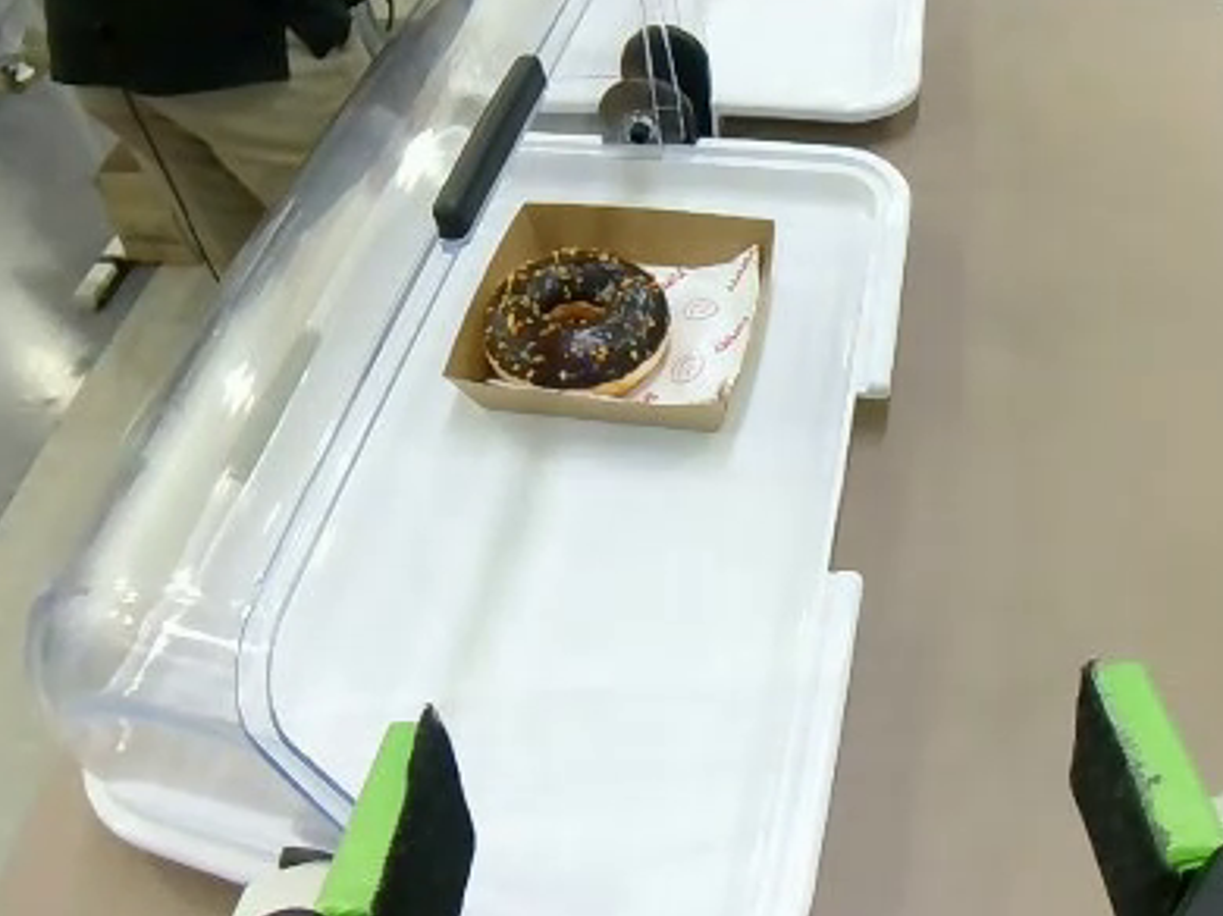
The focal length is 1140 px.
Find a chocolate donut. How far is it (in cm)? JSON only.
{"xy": [578, 321], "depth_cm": 56.1}
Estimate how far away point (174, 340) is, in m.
1.905
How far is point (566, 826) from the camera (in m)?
0.416
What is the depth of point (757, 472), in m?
0.520
